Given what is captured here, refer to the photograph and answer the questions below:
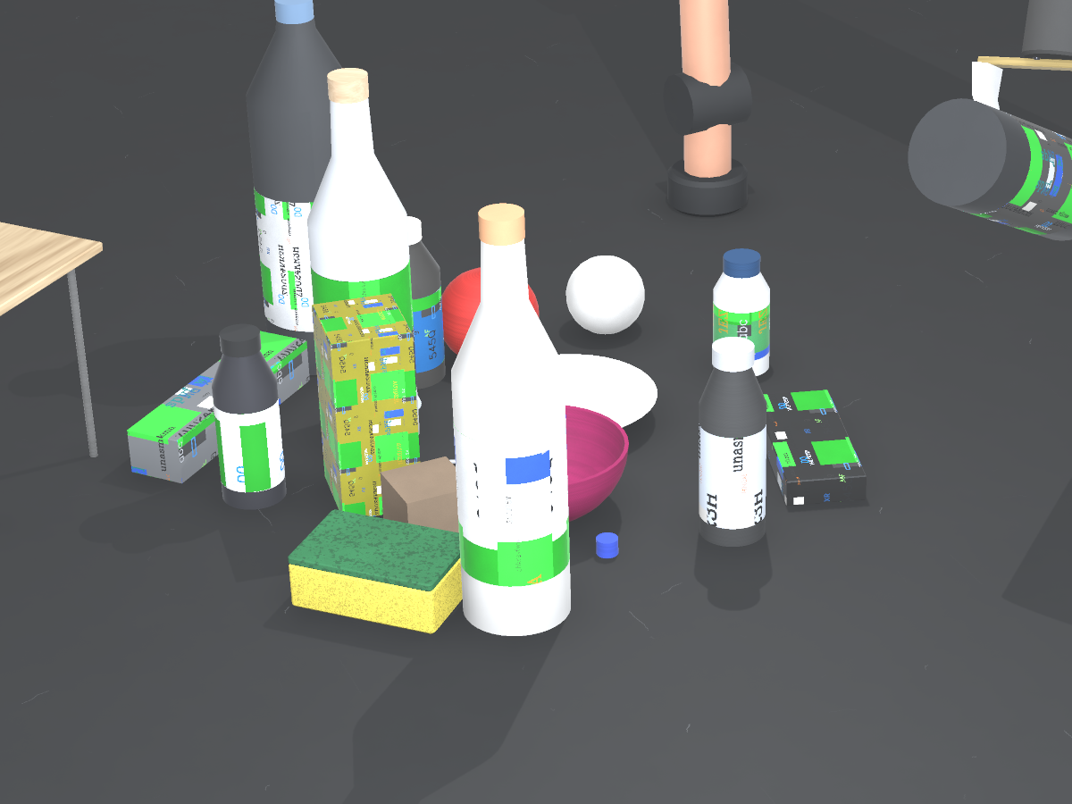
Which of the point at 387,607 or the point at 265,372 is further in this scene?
the point at 265,372

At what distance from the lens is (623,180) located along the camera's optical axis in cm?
249.7

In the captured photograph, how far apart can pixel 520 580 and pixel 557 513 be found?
0.174ft

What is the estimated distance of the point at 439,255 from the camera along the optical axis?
235.4 cm

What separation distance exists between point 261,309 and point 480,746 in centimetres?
69.8

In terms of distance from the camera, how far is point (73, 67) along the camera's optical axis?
282.9 cm

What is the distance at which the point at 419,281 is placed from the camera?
2.078 metres

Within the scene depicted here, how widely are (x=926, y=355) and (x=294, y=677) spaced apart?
66.9 centimetres

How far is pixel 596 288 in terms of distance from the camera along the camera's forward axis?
85.00 inches

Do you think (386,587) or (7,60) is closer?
(386,587)

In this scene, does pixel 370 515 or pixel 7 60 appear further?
pixel 7 60

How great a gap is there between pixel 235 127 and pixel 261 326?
47.8 cm

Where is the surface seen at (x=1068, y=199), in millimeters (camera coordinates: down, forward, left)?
(-148, 1890, -389)

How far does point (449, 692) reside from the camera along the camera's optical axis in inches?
67.93

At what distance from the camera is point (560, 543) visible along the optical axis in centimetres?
177.1

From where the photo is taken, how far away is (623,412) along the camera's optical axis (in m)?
2.059

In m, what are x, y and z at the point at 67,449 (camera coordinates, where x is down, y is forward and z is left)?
(0.038, 2.046, 0.370)
